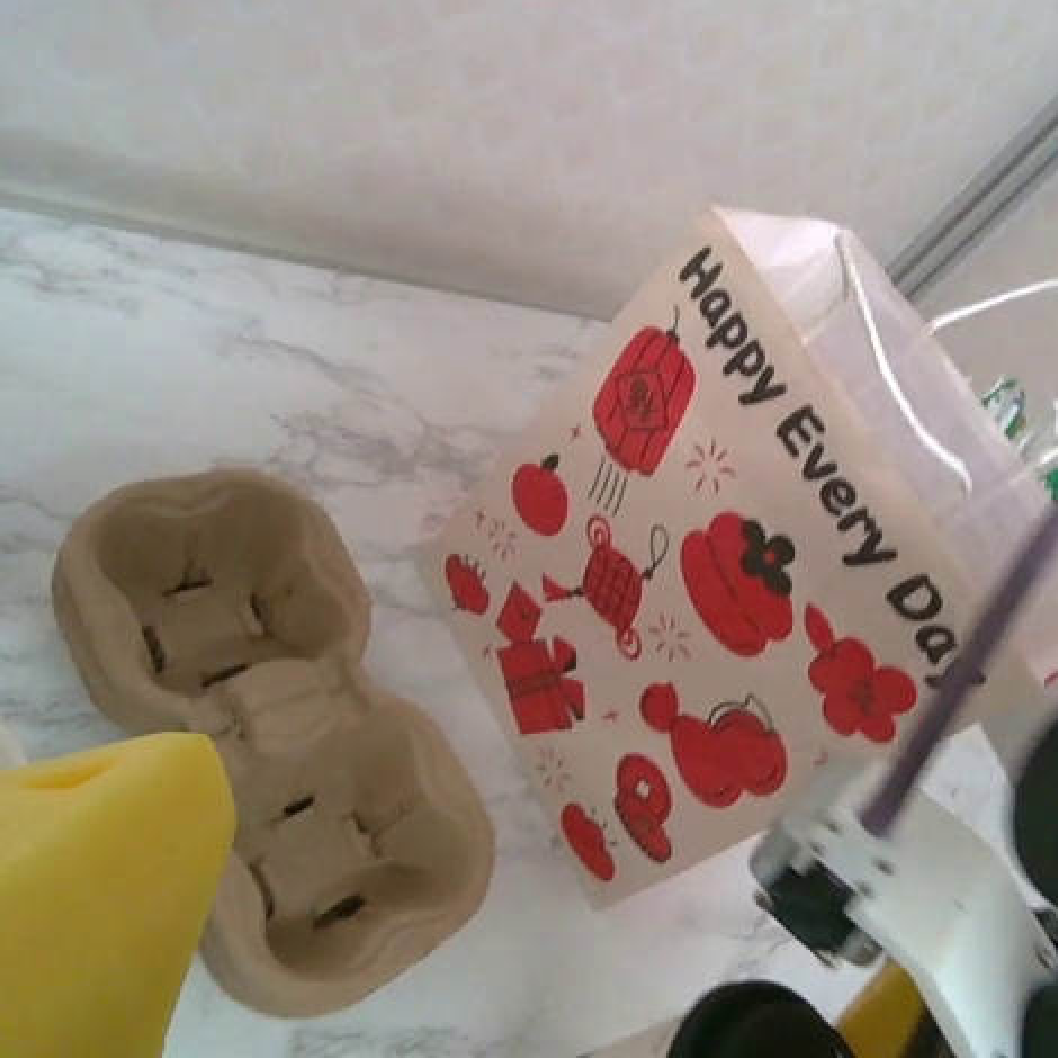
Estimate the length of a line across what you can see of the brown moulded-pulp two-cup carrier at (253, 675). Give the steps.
Physical span ~ 21.2 cm
Edge pixels: (168, 480), (386, 979)
Apparent span = sqrt((386 - 168)**2 + (979 - 480)**2) = 545 px
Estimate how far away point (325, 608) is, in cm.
37.9
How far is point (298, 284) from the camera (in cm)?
56.0
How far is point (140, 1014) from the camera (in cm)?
8.1
